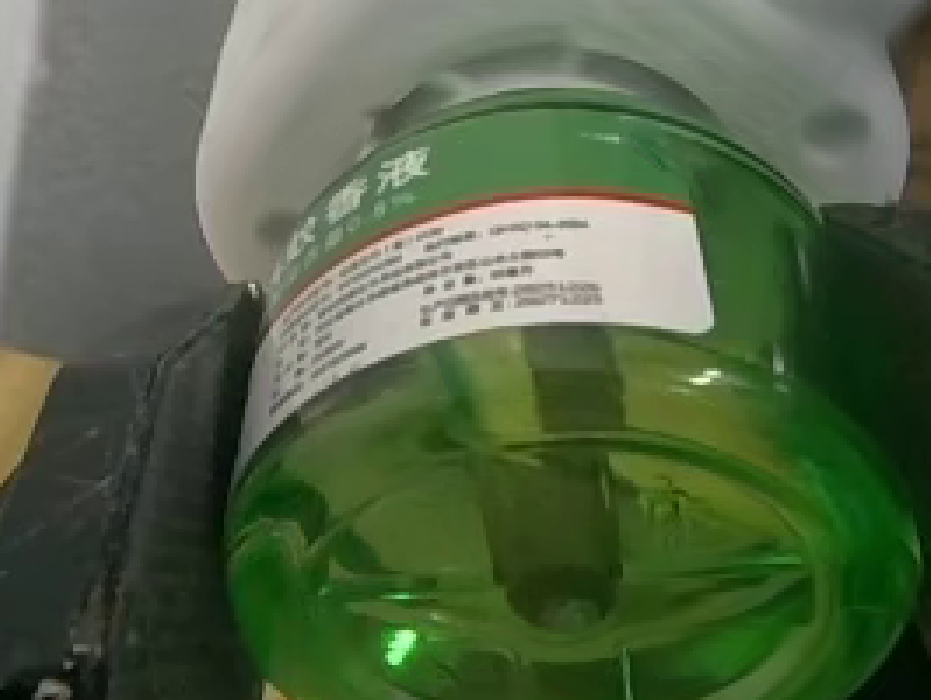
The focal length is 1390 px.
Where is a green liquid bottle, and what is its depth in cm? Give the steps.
Pixel: (565, 526)
Endpoints: (228, 546), (812, 363)
Size in pixels = √((812 - 228)² + (546 - 363)²) = 612 px
Physical size ≈ 3.7 cm
Distance = focal length × physical size / size in pixels = 1390 × 3.7 / 612 = 8.4 cm
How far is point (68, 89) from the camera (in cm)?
70.2
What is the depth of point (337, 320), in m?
0.086
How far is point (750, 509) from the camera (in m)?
0.084
